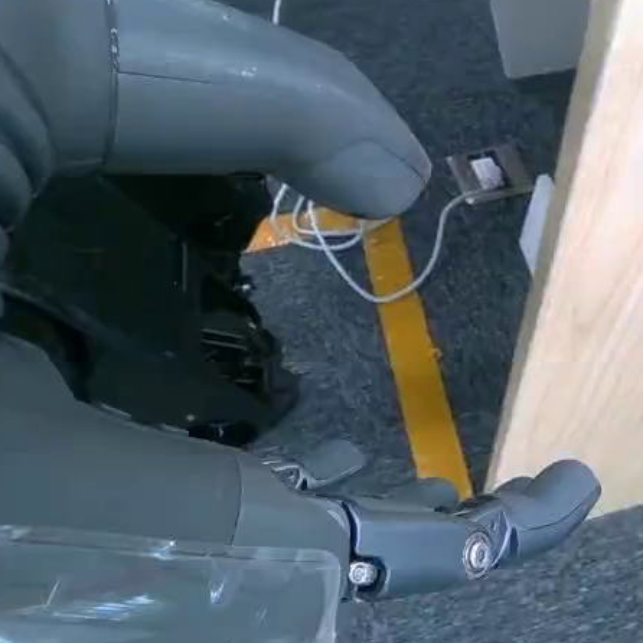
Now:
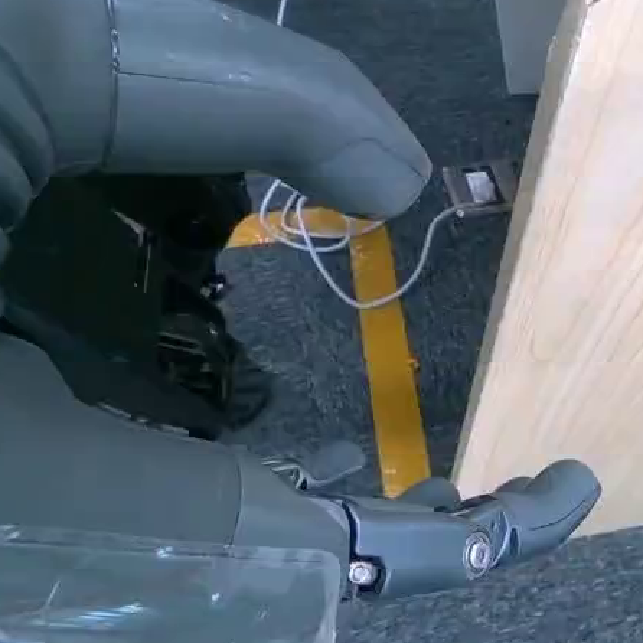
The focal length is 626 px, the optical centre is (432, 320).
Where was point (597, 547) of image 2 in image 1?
[636, 519]
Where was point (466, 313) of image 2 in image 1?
[484, 299]
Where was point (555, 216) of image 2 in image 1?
[600, 173]
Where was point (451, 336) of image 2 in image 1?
[472, 323]
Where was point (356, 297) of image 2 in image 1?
[374, 292]
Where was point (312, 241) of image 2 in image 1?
[325, 240]
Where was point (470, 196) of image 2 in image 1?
[478, 183]
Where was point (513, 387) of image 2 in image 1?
[556, 355]
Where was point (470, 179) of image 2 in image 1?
[476, 166]
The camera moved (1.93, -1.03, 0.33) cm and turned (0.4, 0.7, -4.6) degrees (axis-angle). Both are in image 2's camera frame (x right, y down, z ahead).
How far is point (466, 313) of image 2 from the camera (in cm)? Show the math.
Match in image 1: (484, 299)
Lens distortion: small
Corrected for the turn = (484, 299) rotated by (-0.4, -0.7, 4.6) degrees = (478, 307)
Disparity in x = 478 − 466 = 12 px
Pixels from centre = 478 − 432 = 46 px
Depth = (focal length × move right − pixels from centre × move ahead) / disparity = (626 × 1.93 − 46 × 0.33) / 12 = (1208.18 − 15.18) / 12 = 1193 / 12 = 99.4 cm
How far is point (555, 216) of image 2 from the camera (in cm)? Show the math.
Match in image 1: (600, 173)
Lens distortion: small
Corrected for the turn = (600, 173) rotated by (-0.4, -0.7, 4.6) degrees = (603, 192)
Disparity in x = 603 − 555 = 48 px
Pixels from centre = 603 − 432 = 171 px
Depth = (focal length × move right − pixels from centre × move ahead) / disparity = (626 × 1.93 − 171 × 0.33) / 48 = (1208.18 − 56.43) / 48 = 1151.75 / 48 = 24.0 cm
